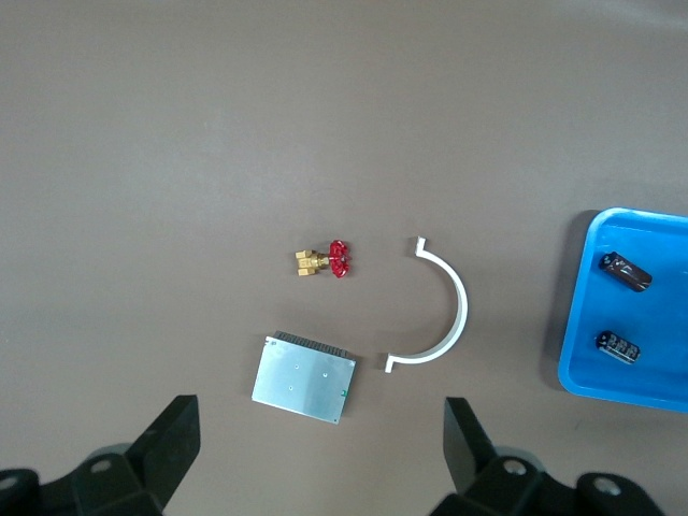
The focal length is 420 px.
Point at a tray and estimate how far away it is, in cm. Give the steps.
Location: (650, 317)
Endpoints: (621, 401), (648, 212)
Size in pixels = √((648 - 621)² + (401 - 212)²) = 191 px
Actual size ≈ 26.2 cm
Depth = focal length · actual size / size in pixels = 420 · 26.2 / 191 = 57.6 cm
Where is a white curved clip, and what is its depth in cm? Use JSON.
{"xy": [445, 344], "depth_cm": 58.7}
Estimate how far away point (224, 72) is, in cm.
58.6
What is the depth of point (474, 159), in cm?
57.9
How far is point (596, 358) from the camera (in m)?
0.598
